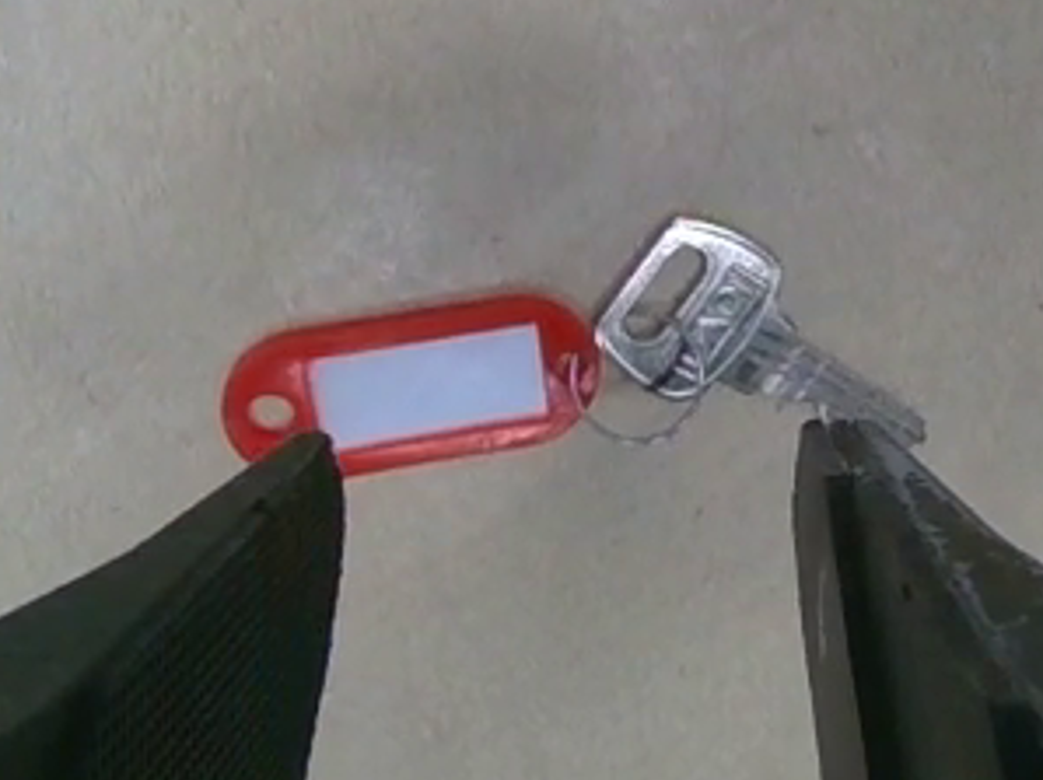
Question: With x set to the red-tagged key at (425, 383)'s center column, would img[:, :x] contain the tiny silvery metal key at (694, 330)'s center?
Answer: No.

Question: If the tiny silvery metal key at (694, 330) tows the red-tagged key at (425, 383) behind it, which way is the pair heading in the image, left or right?
Answer: Right.

